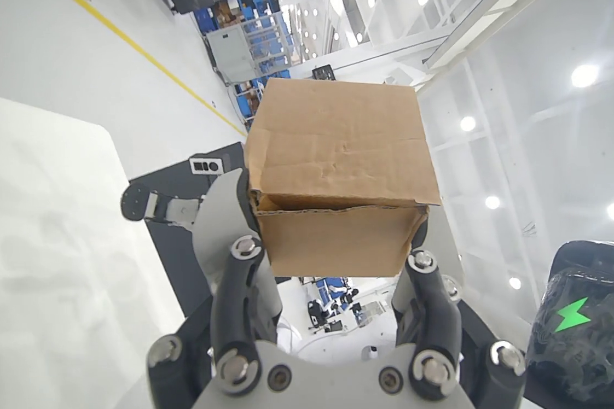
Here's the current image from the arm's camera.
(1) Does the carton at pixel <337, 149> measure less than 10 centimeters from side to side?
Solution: Yes.
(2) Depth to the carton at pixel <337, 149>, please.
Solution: 10.6 centimeters.
